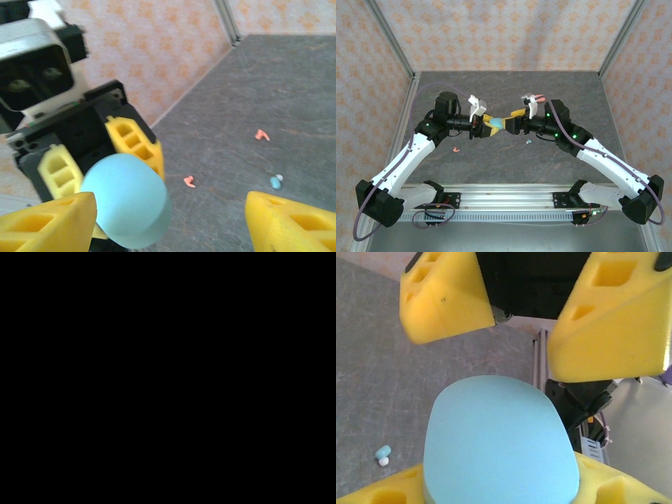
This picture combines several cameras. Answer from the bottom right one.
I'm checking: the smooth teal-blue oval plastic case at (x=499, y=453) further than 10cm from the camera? No.
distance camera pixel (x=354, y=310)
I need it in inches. 21.8
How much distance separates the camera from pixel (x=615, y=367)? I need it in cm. 8.3
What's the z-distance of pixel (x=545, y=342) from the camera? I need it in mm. 751
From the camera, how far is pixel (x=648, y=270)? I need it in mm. 73
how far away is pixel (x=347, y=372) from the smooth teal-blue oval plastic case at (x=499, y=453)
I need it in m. 0.457
